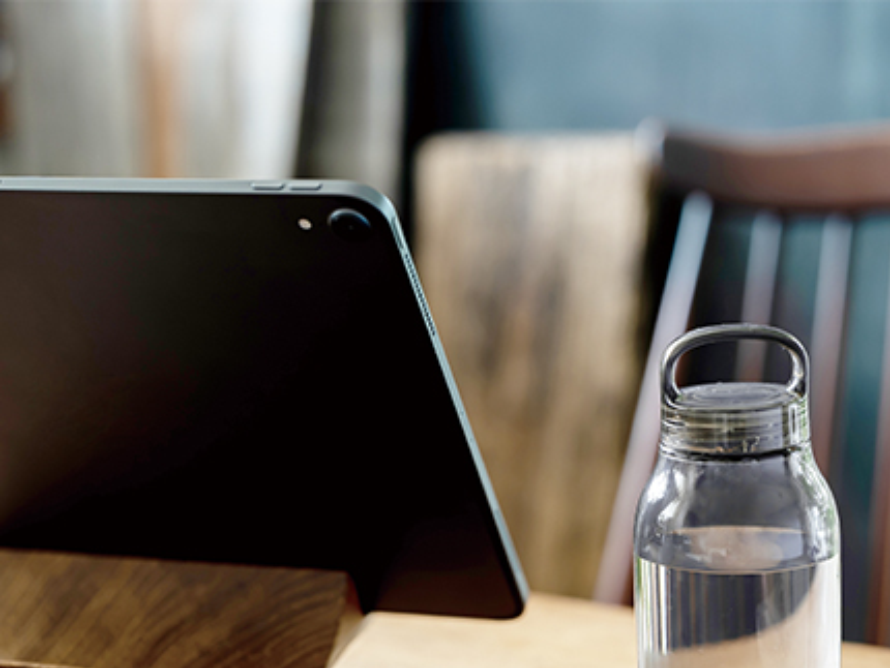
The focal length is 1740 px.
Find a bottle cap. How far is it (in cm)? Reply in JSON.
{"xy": [735, 400], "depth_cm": 56.0}
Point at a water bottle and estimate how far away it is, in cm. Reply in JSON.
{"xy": [739, 594], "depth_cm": 56.6}
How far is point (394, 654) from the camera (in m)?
0.783
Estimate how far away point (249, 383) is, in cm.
59.9
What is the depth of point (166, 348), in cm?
59.4
